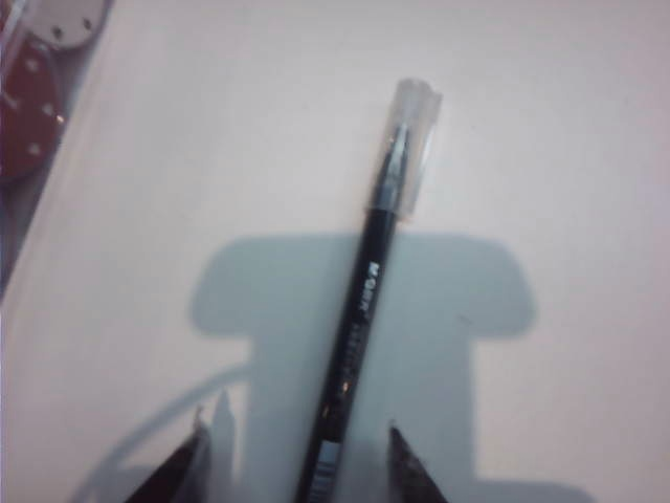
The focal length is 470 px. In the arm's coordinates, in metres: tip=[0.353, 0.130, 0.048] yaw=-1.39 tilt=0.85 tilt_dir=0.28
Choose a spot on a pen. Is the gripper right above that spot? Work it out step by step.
Pen: at (415, 107)
Going straight down, the gripper lands at: (308, 430)
Gap right in the image ≈ 0.026 m
Gap up in the image ≈ 0.083 m
Image right, in the arm's axes = (cos(yaw), sin(yaw)) = (cos(-1.39), sin(-1.39)) = (0.180, -0.984)
Image up, in the arm's axes = (-sin(yaw), cos(yaw)) = (0.984, 0.180)
Move = gap right × image right + gap up × image up = 0.026 × (0.180, -0.984) + 0.083 × (0.984, 0.180) = (0.086, -0.011) m
Target = tip + move = (0.353, 0.130) + (0.086, -0.011) = (0.439, 0.119) m
Distance to move = √(0.086² + (-0.011)²) = 0.087 m
Lined up (within 0.02 m)? 0.087 ≥ 0.02, so no
